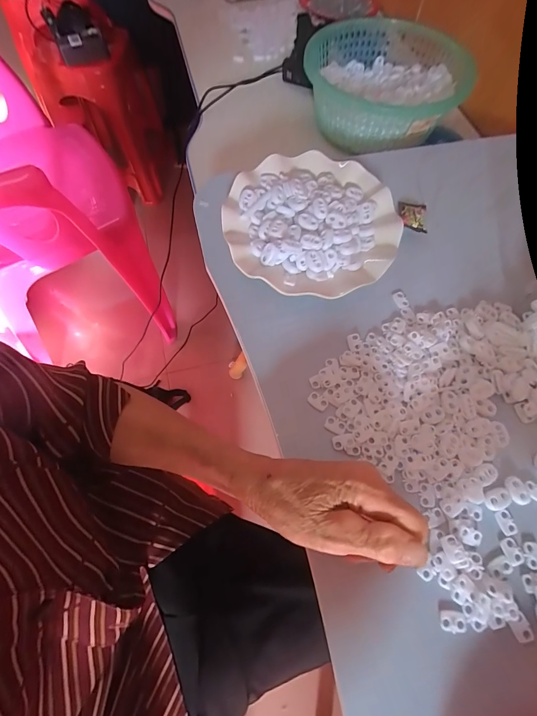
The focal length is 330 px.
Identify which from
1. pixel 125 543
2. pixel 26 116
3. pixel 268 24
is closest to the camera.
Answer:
pixel 125 543

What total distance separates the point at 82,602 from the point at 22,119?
4.057 feet

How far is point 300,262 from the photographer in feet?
1.071

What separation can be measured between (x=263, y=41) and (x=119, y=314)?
2.766 ft

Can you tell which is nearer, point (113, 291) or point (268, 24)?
point (268, 24)

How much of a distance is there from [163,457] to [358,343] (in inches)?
7.98

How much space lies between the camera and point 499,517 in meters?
0.265

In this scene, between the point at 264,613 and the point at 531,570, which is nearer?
the point at 531,570

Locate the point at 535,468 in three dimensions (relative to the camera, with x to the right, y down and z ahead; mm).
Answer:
(226, 93, 280)

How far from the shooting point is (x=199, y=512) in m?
0.404

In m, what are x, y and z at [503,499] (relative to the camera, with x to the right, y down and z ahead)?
(0.189, 0.114, 0.267)

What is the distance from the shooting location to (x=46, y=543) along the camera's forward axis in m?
0.248

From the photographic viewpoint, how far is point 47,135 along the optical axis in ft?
3.090

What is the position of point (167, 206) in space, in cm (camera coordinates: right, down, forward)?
(-37.9, -57.1, 124.6)

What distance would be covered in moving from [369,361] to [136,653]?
359mm

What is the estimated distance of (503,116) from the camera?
1.611ft

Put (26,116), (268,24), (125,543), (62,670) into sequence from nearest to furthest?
(62,670) < (125,543) < (268,24) < (26,116)

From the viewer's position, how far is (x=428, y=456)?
276 millimetres

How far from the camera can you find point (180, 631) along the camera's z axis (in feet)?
1.084

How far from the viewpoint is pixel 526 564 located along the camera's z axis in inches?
9.93

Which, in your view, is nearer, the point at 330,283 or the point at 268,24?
the point at 330,283

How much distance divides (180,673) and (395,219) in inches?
19.54

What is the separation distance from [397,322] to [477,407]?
4.07 inches
